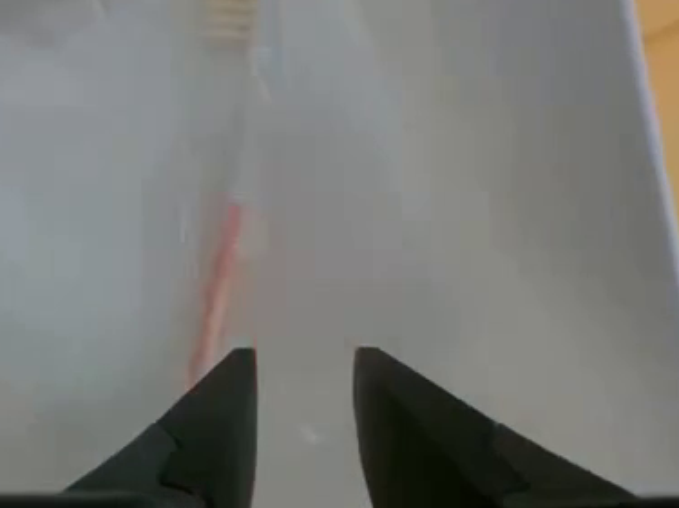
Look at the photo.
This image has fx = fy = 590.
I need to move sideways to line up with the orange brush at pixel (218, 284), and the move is 22 millimetres left.
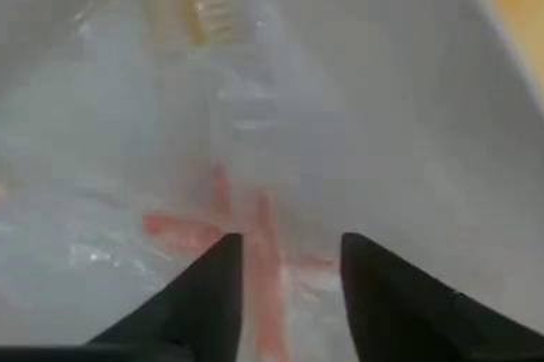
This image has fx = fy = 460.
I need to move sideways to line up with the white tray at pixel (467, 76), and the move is 59 millimetres right.
